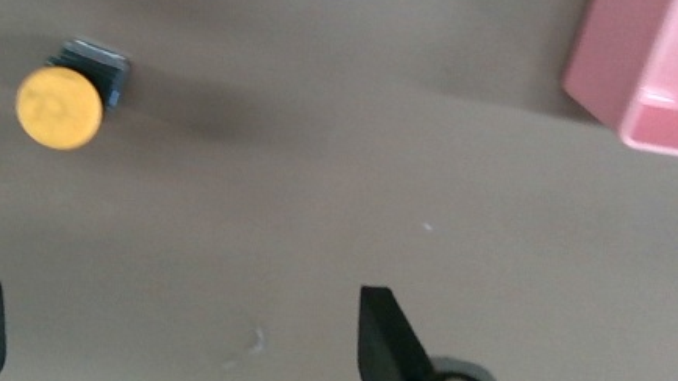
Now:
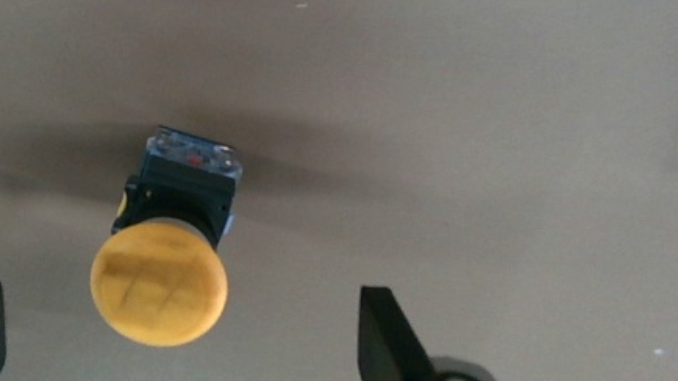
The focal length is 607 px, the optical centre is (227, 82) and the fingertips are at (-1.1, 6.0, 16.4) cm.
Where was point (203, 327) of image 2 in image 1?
[85, 134]
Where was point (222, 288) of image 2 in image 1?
[97, 108]
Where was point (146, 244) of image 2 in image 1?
[51, 78]
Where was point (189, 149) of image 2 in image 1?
[93, 52]
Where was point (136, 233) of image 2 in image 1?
[46, 72]
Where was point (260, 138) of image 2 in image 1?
[144, 51]
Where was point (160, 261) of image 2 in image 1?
[59, 89]
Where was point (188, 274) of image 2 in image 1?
[77, 98]
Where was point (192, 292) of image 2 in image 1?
[79, 110]
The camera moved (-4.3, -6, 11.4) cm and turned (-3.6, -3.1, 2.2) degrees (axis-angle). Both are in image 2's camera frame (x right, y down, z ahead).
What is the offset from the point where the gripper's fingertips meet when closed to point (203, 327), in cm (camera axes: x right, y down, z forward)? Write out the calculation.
In image 1: (85, 134)
Lens distortion: small
With the camera's turn undone = (85, 134) rotated by (3.6, 3.1, -2.2) degrees = (121, 100)
Parallax in y = 100 - 327 = -227 px
Pixels from centre = 100 - 82 = 18 px
Depth = (focal length * move down - pixels from centre * move ahead) / parallax = (607 * (-6) - 18 * 11.4) / (-227) = (-3642 - 205.2) / (-227) = -3847.2 / (-227) = 16.9 cm
Right of the camera = (x - centre x) * depth / focal length = (203 - 227) * 16.9 / 607 = -0.7 cm
Down from the camera = (y - centre y) * depth / focal length = (327 - 82) * 16.9 / 607 = 6.8 cm
Offset = (right, down, depth) - fingertips = (-0.7, 6.8, 16.9) - (-1.1, 6.0, 16.4) = (0.4, 0.8, 0.5) cm
If I closed now, would that point be between the fingertips? yes
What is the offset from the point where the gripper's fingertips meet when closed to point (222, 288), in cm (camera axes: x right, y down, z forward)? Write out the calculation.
In image 1: (97, 108)
Lens distortion: small
With the camera's turn undone = (97, 108) rotated by (3.6, 3.1, -2.2) degrees = (131, 74)
Parallax in y = 74 - 288 = -214 px
Pixels from centre = 74 - 82 = -8 px
Depth = (focal length * move down - pixels from centre * move ahead) / parallax = (607 * (-6) - (-8) * 11.4) / (-214) = (-3642 - (-91.2)) / (-214) = -3550.8 / (-214) = 16.6 cm
Right of the camera = (x - centre x) * depth / focal length = (222 - 227) * 16.6 / 607 = -0.1 cm
Down from the camera = (y - centre y) * depth / focal length = (288 - 82) * 16.6 / 607 = 5.6 cm
Offset = (right, down, depth) - fingertips = (-0.1, 5.6, 16.6) - (-1.1, 6.0, 16.4) = (1.0, -0.4, 0.2) cm
If I closed now, would that point be between the fingertips? yes
